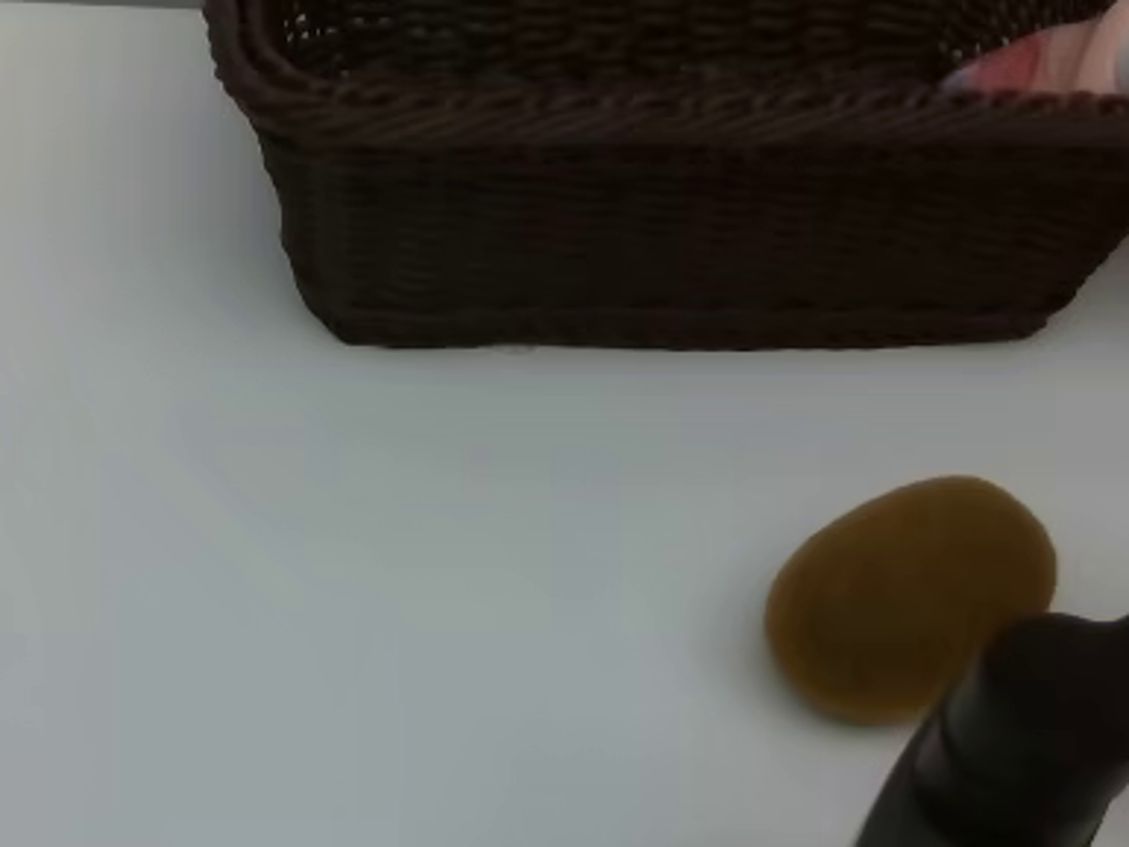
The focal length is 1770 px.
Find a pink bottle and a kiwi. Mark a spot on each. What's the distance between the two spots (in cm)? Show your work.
Pink bottle: pixel (1098, 45), depth ≈ 56.5 cm
Kiwi: pixel (907, 596), depth ≈ 48.2 cm
Gap in the image plane ≈ 19.4 cm
Depth gap = 56.5 − 48.2 = 8.3 cm
Distance = √(gap in the image plane² + depth gap²) = √(19.4² + 8.3²) = 21.1 cm
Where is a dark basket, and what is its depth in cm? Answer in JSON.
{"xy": [687, 177], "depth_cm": 53.8}
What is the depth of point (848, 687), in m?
0.492
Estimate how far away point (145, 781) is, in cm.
49.0
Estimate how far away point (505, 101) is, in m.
0.509
